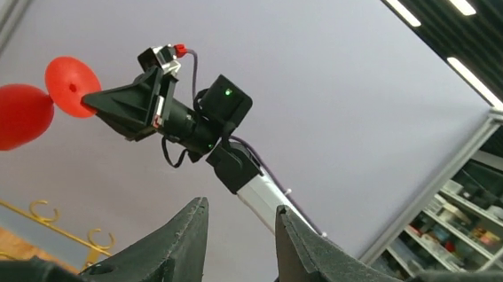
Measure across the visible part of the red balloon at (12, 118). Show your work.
Actual span ≈ 7.3 cm
Endpoints: (0, 88), (22, 144)
Span in pixels = √((22 − 0)² + (144 − 88)²) = 60 px
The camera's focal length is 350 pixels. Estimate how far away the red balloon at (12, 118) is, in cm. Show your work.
Depth = focal length × actual span ÷ span in pixels = 350 × 7.3 ÷ 60 = 42.6 cm
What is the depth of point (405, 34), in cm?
80.0
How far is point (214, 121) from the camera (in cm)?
53.7
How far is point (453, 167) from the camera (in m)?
0.887
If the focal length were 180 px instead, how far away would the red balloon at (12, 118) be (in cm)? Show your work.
Depth = focal length × actual span ÷ span in pixels = 180 × 7.3 ÷ 60 = 21.9 cm
